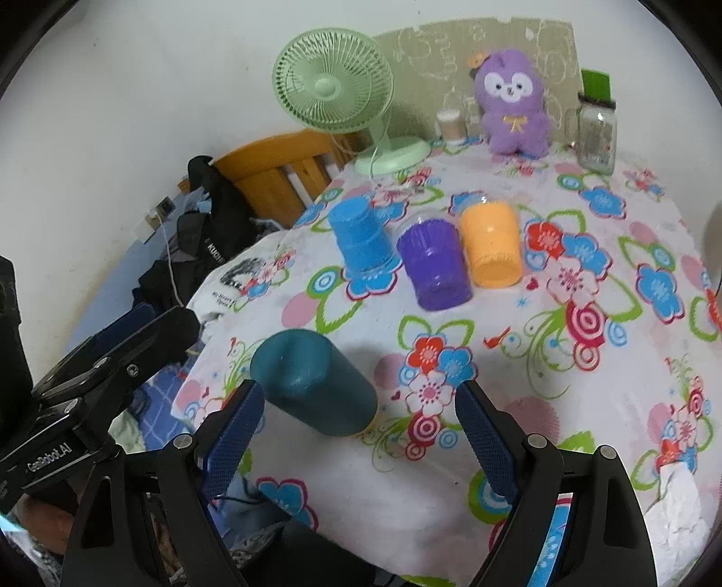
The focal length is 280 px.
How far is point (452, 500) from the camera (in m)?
0.168
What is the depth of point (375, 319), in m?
0.304
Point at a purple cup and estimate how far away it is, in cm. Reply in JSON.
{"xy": [435, 267], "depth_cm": 24.7}
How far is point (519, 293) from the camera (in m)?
0.254
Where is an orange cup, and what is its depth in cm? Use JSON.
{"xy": [491, 246], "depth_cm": 23.5}
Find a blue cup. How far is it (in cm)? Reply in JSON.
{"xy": [363, 244], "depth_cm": 32.1}
